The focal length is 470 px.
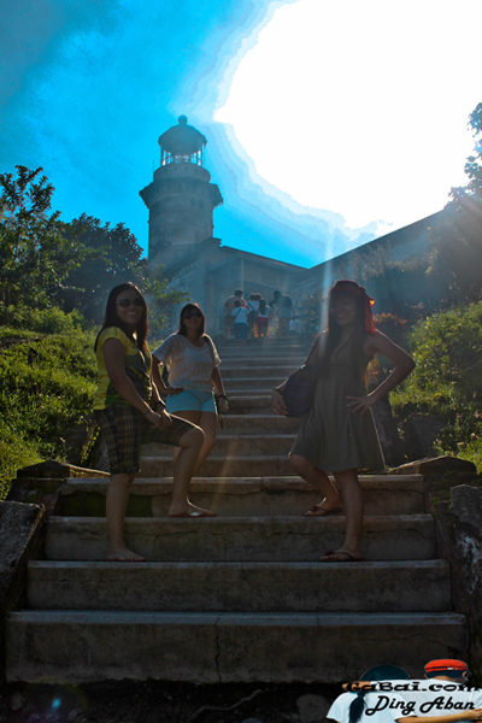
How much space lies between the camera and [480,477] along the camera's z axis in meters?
3.02

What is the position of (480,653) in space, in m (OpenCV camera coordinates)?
(1.11, 1.36, 2.19)

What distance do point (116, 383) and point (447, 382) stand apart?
5099mm

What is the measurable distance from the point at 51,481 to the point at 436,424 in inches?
159

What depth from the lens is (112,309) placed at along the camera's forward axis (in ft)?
9.69

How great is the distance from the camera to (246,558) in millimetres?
2871

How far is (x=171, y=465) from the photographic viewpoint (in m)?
3.90

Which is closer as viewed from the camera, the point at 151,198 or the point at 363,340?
the point at 363,340

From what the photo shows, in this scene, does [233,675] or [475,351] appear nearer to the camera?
[233,675]

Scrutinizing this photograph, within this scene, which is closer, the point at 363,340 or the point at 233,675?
the point at 233,675

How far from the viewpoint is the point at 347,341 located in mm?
3033

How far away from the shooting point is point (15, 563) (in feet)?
8.54

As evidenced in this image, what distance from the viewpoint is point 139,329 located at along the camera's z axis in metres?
3.10

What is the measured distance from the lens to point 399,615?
95.2 inches

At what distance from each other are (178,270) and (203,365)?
2613 centimetres

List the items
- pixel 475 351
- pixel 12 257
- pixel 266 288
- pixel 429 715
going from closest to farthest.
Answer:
pixel 429 715
pixel 475 351
pixel 12 257
pixel 266 288

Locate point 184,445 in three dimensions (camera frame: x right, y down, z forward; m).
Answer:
(-0.35, 0.53, 2.98)

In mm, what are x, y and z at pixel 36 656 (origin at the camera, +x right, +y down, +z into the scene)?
(-1037, 1496, 2391)

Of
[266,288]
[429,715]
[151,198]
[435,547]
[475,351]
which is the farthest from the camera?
[151,198]

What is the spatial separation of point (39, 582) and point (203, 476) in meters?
1.51

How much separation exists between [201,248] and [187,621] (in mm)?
25235

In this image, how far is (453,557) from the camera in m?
2.57

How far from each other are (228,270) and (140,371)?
23.2m
